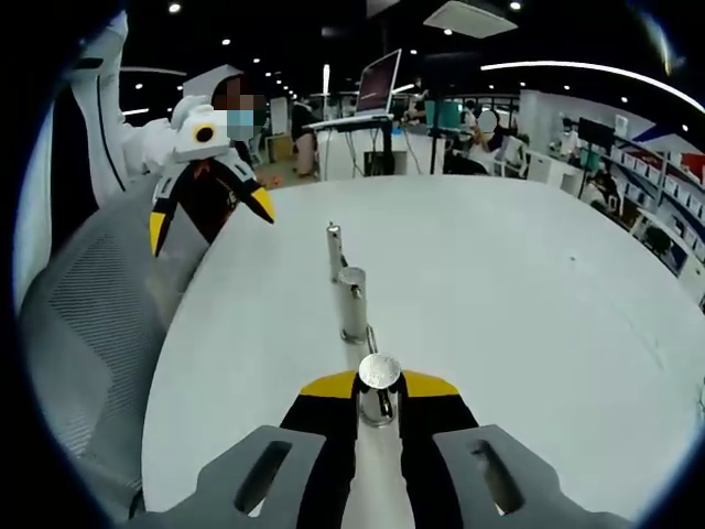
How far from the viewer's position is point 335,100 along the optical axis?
13.670 ft

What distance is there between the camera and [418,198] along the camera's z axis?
467 mm

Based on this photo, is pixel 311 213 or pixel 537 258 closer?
pixel 537 258

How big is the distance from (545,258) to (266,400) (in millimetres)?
394

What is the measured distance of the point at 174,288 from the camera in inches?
9.76

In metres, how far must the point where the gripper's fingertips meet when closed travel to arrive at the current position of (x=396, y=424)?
0.04

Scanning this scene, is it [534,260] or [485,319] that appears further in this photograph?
[534,260]

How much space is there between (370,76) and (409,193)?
60.9cm

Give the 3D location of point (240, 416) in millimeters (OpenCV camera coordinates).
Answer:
(-91, 107, 129)

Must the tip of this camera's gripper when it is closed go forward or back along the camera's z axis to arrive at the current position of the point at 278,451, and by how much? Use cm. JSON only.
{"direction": "back", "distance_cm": 7.8}

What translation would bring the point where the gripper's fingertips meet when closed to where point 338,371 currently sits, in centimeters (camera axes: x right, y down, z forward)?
(-2.4, 1.6, 4.0)

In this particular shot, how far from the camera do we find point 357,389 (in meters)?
0.10

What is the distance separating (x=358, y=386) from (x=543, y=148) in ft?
18.02

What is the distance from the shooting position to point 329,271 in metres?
0.27

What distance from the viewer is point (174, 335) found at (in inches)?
7.23

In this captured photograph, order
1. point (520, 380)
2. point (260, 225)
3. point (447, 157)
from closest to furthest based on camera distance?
point (520, 380)
point (260, 225)
point (447, 157)

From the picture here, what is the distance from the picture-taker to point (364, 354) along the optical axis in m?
0.18

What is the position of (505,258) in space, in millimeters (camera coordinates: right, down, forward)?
(193, -16, 284)

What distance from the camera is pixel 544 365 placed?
0.489ft

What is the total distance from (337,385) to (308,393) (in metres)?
0.01

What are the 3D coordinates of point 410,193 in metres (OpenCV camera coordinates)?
(0.100, -0.171, 0.498)

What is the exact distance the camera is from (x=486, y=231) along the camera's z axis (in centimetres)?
34.7

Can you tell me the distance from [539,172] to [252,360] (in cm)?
342.0

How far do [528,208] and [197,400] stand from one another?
0.67 m

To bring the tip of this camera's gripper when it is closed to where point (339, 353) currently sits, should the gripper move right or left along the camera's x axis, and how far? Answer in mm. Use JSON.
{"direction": "left", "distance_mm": 25}

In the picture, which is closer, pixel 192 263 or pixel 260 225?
pixel 192 263

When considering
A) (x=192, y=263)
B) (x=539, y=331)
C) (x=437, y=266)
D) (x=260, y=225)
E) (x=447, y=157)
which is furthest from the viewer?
(x=447, y=157)
